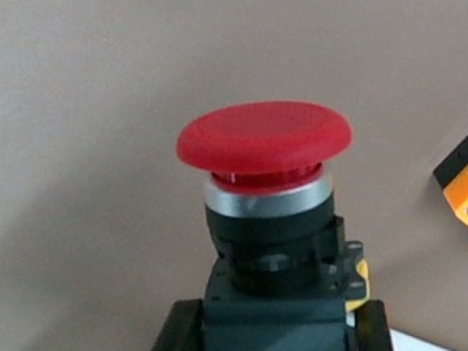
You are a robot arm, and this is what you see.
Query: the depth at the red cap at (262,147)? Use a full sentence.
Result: The red cap at (262,147) is at a depth of 13.9 centimeters.
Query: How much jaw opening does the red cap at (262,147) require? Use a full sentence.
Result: In reality, the red cap at (262,147) is 3.8 centimeters wide.
